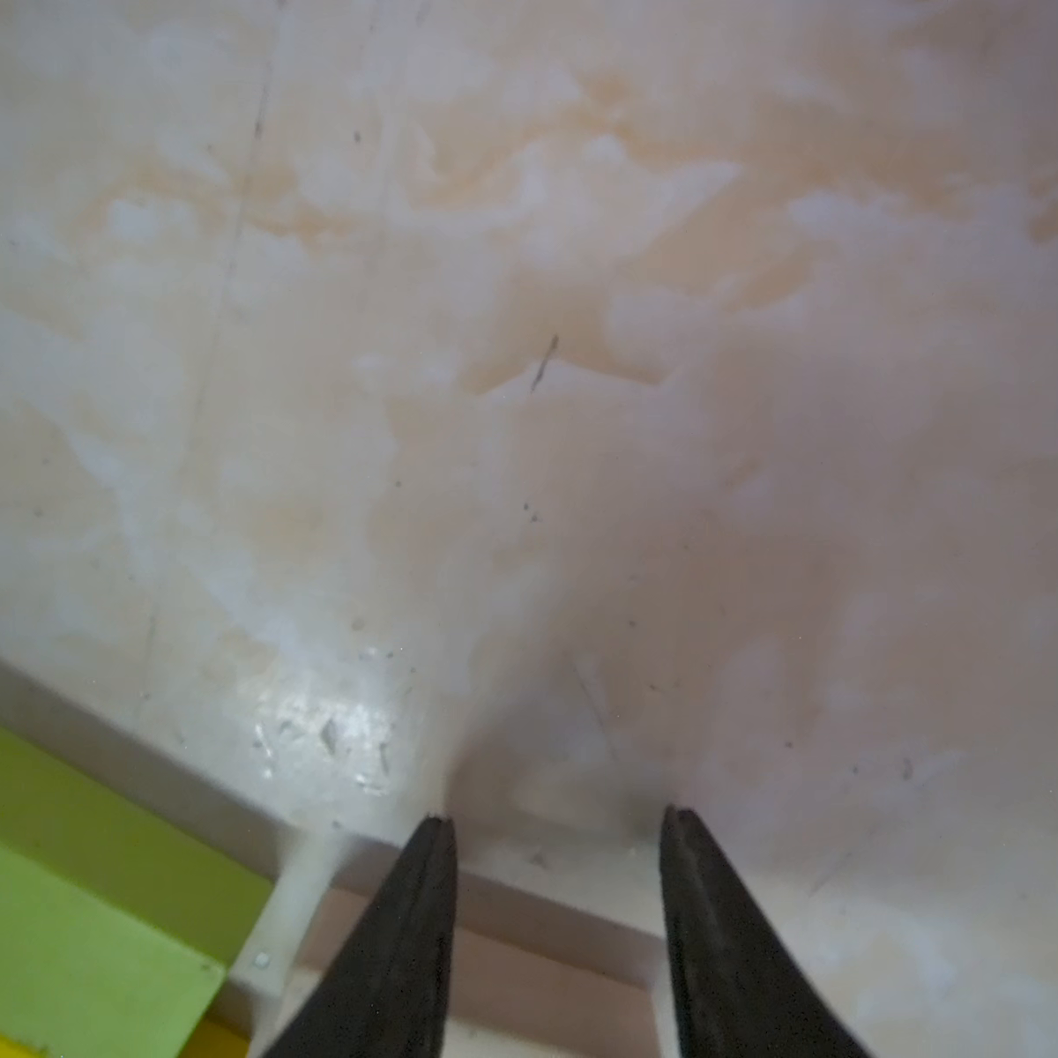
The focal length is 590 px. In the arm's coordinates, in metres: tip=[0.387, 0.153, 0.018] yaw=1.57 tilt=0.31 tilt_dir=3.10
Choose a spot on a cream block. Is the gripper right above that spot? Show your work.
Cream block: pixel (556, 963)
Where the gripper would land: (559, 825)
Error right in the picture ≈ 0.000 m
Error up in the picture ≈ -0.025 m
Picture right, in the arm's axes = (cos(yaw), sin(yaw)) = (cos(1.57), sin(1.57)) = (0.001, 1.000)
Picture up, in the arm's axes = (-sin(yaw), cos(yaw)) = (-1.000, 0.001)
Move = error right * picture right + error up * picture up = 0.000 * (0.001, 1.000) + (-0.025) * (-1.000, 0.001) = (0.025, 0.000) m
Goal = tip + move = (0.387, 0.153) + (0.025, 0.000) = (0.412, 0.153) m
Distance to move = sqrt(0.025^2 + 0.000^2) = 0.025 m
Lined up (within 0.02 m)? 0.025 >= 0.02, so no
